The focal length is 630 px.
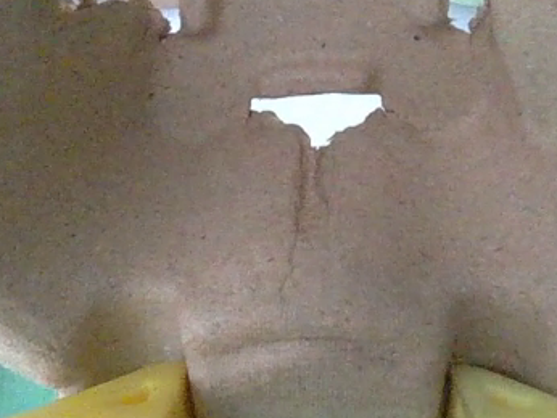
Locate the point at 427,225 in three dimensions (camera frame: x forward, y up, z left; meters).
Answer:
(0.087, -0.002, -0.021)

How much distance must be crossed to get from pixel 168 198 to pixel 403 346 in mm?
38

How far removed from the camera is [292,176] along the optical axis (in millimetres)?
91

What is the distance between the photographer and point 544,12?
0.072m

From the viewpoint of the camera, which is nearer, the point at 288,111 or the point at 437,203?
the point at 437,203

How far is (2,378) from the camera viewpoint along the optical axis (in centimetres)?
43.1

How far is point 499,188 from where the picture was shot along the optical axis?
84 millimetres

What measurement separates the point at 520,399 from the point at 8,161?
0.229 feet

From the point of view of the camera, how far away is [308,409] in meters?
0.083

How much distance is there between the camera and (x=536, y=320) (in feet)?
0.269

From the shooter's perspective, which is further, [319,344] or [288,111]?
[288,111]

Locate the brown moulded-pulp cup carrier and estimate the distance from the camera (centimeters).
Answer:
(316, 221), 8.7 centimeters

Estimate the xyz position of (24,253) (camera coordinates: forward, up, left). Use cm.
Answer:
(8.2, -0.5, 3.2)

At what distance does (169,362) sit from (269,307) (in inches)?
0.78

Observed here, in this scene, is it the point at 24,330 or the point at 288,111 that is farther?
the point at 288,111

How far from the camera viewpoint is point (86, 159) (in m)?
0.087

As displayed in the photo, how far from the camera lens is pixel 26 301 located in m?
0.083

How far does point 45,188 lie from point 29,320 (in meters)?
0.017
